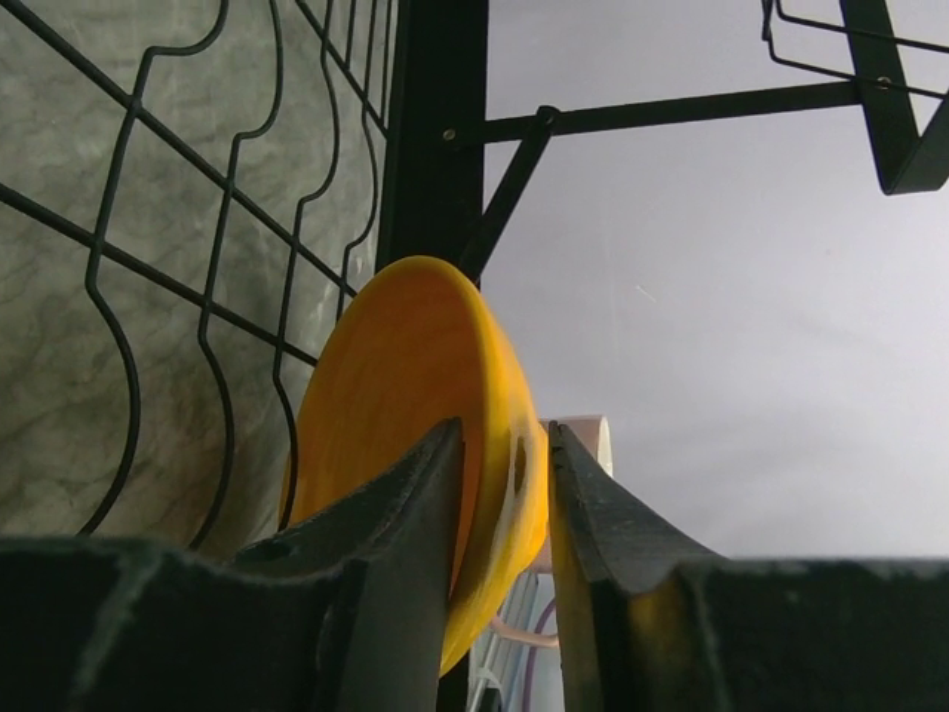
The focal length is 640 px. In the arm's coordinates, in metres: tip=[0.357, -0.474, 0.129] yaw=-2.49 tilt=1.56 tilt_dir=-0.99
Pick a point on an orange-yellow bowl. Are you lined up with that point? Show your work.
Orange-yellow bowl: pixel (415, 370)
Going straight down, the gripper lands at: (107, 469)
Gap right in the image ≈ 0.014 m
Gap up in the image ≈ 0.032 m
Image right, in the arm's axes = (cos(yaw), sin(yaw)) = (cos(-2.49), sin(-2.49)) = (-0.795, -0.606)
Image up, in the arm's axes = (-sin(yaw), cos(yaw)) = (0.606, -0.795)
Move = gap right × image right + gap up × image up = 0.014 × (-0.795, -0.606) + 0.032 × (0.606, -0.795) = (0.008, -0.034) m
Goal = tip + move = (0.357, -0.474) + (0.008, -0.034) = (0.365, -0.508) m
Length of the move = √(0.008² + (-0.034)²) = 0.035 m
Lined up (within 0.02 m)? 0.035 ≥ 0.02, so no
